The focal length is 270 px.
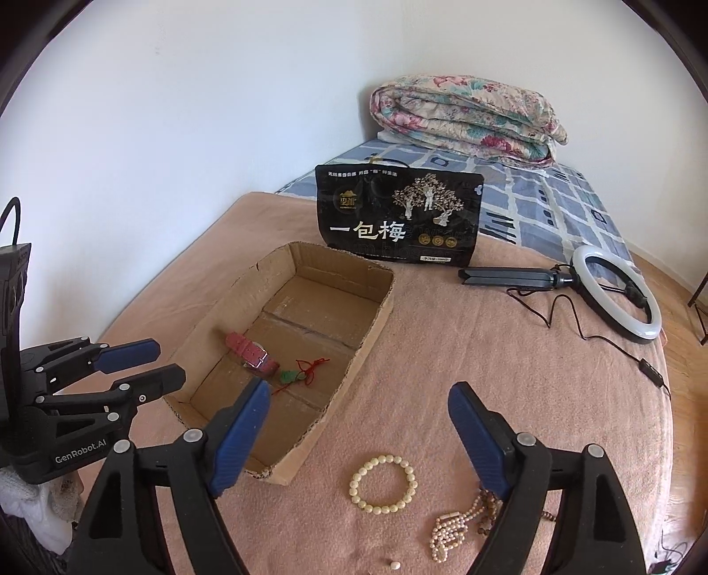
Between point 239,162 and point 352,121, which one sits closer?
point 239,162

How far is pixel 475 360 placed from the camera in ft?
0.97

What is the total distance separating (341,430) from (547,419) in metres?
0.23

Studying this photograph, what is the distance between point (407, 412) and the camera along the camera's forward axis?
261 millimetres

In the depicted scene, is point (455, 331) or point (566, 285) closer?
point (455, 331)

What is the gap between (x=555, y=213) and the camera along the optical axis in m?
0.57

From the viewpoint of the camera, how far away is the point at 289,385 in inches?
11.11

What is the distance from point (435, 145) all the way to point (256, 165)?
66.9 cm

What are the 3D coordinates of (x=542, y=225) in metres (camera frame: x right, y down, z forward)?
(0.446, -0.196, 0.520)

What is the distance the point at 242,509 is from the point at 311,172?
825 mm

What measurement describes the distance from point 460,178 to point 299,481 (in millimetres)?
396

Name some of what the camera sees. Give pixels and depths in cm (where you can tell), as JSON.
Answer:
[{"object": "cream bracelet", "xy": [383, 484]}, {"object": "ring light", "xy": [620, 297]}, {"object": "pink blanket", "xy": [443, 336], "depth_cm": 32.0}, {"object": "pearl strand", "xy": [452, 529]}]

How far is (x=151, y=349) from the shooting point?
0.17m

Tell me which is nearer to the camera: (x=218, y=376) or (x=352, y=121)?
(x=218, y=376)

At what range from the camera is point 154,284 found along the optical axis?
16.46 inches

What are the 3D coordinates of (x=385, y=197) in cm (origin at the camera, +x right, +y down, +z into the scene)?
(4.1, -15.4, 35.8)

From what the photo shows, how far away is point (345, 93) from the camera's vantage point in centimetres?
74.5

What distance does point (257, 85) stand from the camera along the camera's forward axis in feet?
1.50
